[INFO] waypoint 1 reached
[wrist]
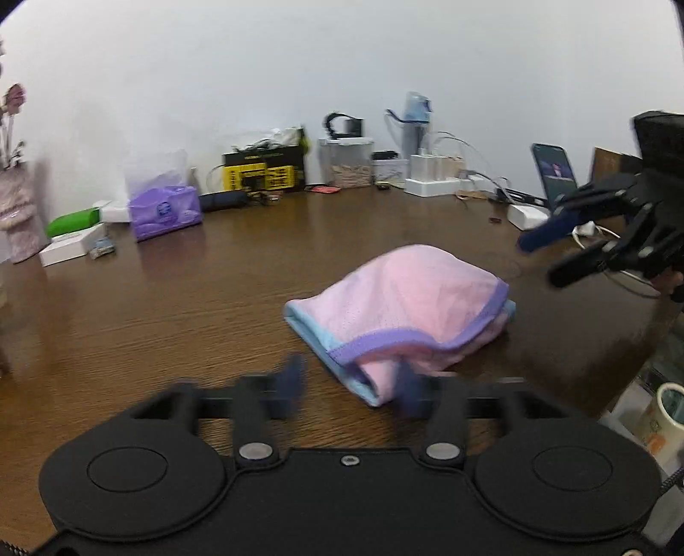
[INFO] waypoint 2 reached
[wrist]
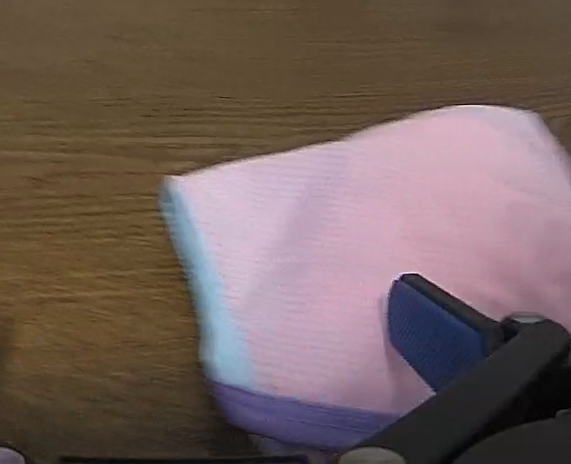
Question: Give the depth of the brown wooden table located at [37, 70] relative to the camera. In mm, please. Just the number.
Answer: 288

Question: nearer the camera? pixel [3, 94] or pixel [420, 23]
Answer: pixel [3, 94]

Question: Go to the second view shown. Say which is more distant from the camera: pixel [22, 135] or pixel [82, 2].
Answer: pixel [82, 2]

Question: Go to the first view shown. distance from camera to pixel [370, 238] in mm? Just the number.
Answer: 435

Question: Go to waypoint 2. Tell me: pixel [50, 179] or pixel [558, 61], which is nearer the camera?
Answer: pixel [50, 179]

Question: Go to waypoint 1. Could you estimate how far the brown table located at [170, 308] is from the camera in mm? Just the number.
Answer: 286

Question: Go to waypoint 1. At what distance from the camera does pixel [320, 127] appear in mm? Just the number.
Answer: 724

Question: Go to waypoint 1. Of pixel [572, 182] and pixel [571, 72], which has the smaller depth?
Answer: pixel [572, 182]

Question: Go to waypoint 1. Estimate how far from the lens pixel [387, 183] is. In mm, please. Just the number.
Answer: 742

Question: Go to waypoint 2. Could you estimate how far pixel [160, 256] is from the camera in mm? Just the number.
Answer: 220

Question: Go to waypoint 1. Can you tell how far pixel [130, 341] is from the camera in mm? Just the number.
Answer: 235

